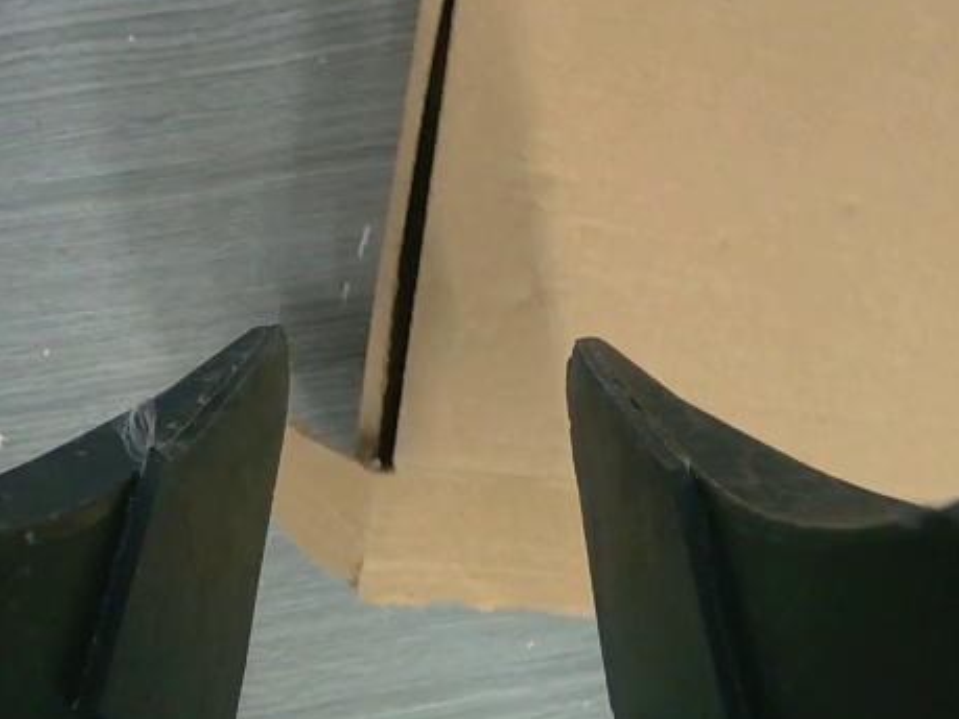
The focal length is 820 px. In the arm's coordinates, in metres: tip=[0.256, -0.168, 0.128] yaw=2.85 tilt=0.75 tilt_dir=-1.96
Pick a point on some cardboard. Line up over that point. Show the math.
Cardboard: pixel (753, 93)
Going straight down, the gripper lands at: (404, 297)
Gap right in the picture ≈ 0.085 m
Gap up in the picture ≈ 0.048 m
Picture right, in the arm's axes = (cos(yaw), sin(yaw)) = (cos(2.85), sin(2.85)) = (-0.958, 0.287)
Picture up, in the arm's axes = (-sin(yaw), cos(yaw)) = (-0.287, -0.958)
Move = gap right × picture right + gap up × picture up = 0.085 × (-0.958, 0.287) + 0.048 × (-0.287, -0.958) = (-0.095, -0.022) m
New position = tip + move = (0.256, -0.168) + (-0.095, -0.022) = (0.161, -0.190) m
Length of the move = √((-0.095)² + (-0.022)²) = 0.098 m
Already lined up (within 0.02 m)? 0.098 ≥ 0.02, so no
